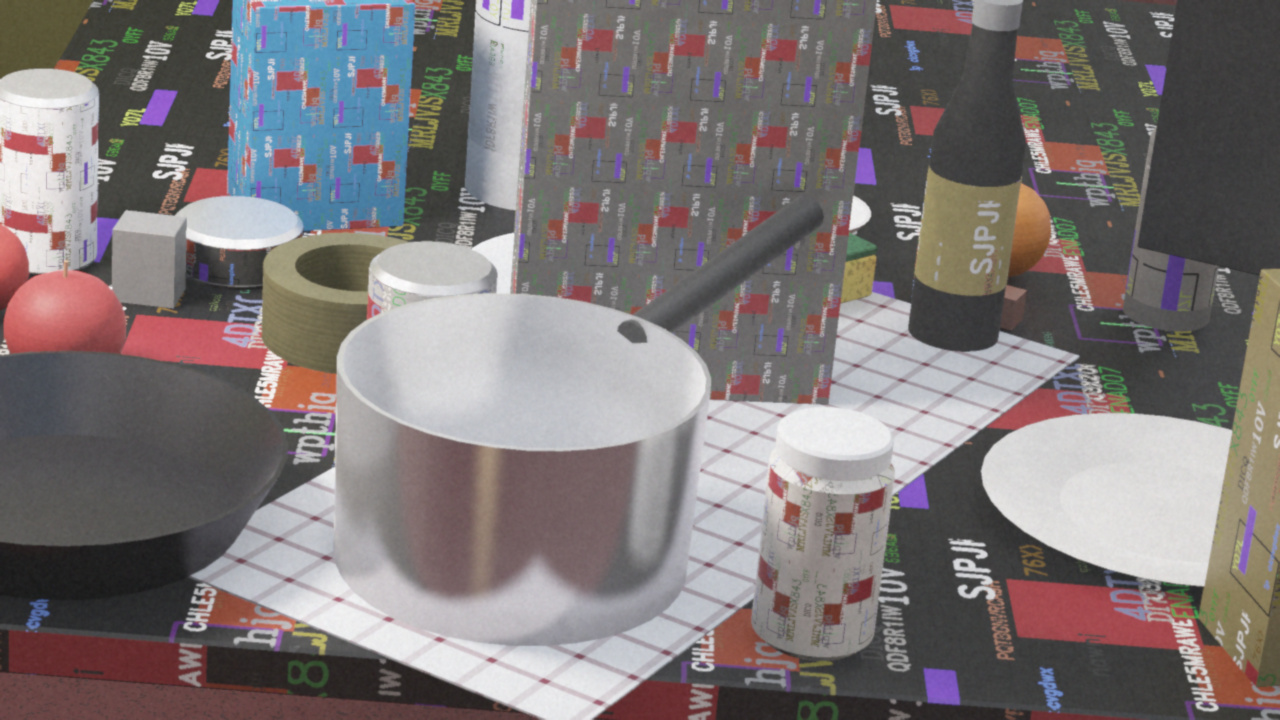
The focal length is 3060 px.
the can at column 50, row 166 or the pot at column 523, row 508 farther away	The can.
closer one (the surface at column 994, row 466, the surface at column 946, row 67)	The surface at column 994, row 466.
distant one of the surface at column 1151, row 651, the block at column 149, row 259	The block at column 149, row 259.
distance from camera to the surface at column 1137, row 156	2.37 m.
